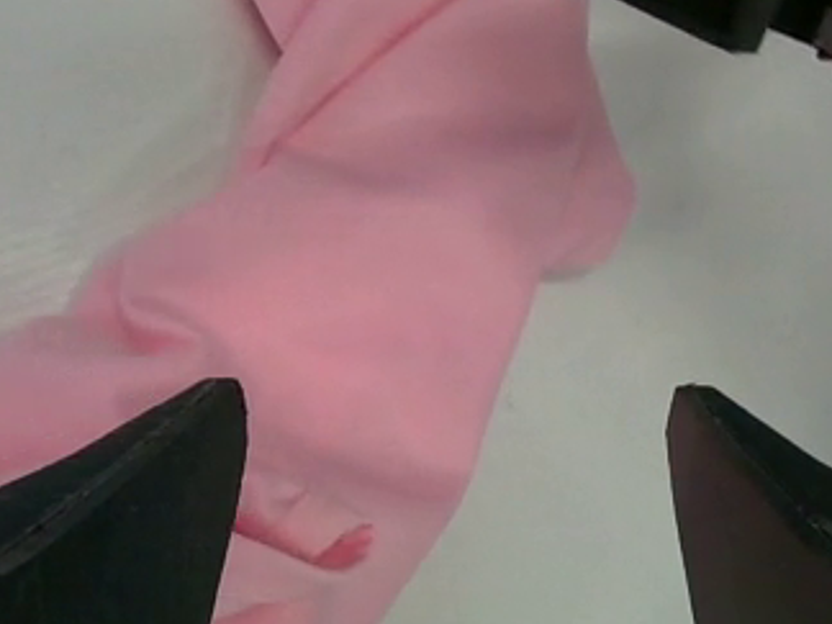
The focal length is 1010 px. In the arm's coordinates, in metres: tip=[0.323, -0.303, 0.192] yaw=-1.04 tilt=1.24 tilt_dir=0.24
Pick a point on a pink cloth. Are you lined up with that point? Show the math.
Pink cloth: pixel (432, 165)
Spot straight below the gripper: (71, 466)
Error right in the image ≈ 0.091 m
Error up in the image ≈ 0.100 m
Image right, in the arm's axes = (cos(yaw), sin(yaw)) = (cos(-1.04), sin(-1.04)) = (0.506, -0.862)
Image up, in the arm's axes = (-sin(yaw), cos(yaw)) = (0.862, 0.506)
Move = error right * image right + error up * image up = 0.091 * (0.506, -0.862) + 0.100 * (0.862, 0.506) = (0.132, -0.028) m
New position = tip + move = (0.323, -0.303) + (0.132, -0.028) = (0.455, -0.331) m
Distance to move = sqrt(0.132^2 + (-0.028)^2) = 0.135 m
Lined up (within 0.02 m)? 0.135 >= 0.02, so no
